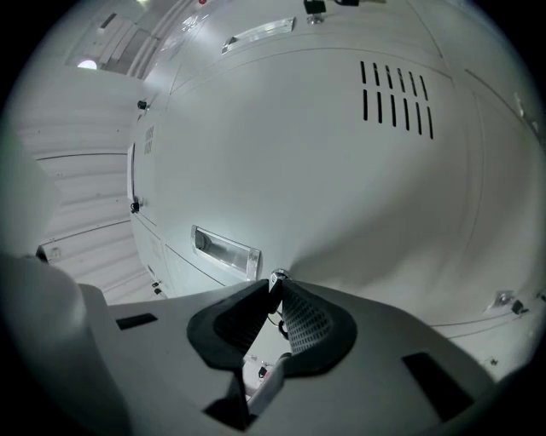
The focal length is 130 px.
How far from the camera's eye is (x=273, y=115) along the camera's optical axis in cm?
9.4

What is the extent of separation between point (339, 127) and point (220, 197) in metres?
0.128

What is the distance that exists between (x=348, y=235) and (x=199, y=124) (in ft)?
0.677

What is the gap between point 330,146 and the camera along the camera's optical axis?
3.27 inches

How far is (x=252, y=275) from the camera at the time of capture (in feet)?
0.449

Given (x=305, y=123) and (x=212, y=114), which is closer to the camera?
(x=305, y=123)

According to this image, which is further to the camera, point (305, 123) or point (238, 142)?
point (238, 142)

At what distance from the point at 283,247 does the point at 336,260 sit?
0.154 feet

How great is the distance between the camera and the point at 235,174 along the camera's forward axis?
120mm

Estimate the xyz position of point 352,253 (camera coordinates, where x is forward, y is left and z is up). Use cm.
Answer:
(9.1, -6.1, -2.8)

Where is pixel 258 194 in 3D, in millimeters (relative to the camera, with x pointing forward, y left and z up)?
(114, 15, 21)

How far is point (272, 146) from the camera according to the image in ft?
0.329

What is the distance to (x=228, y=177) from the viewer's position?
12.5 centimetres

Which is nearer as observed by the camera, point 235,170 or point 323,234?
point 323,234

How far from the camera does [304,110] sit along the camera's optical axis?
0.083 metres

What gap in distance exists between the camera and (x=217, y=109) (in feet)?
0.377

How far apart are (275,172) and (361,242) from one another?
8.8 cm

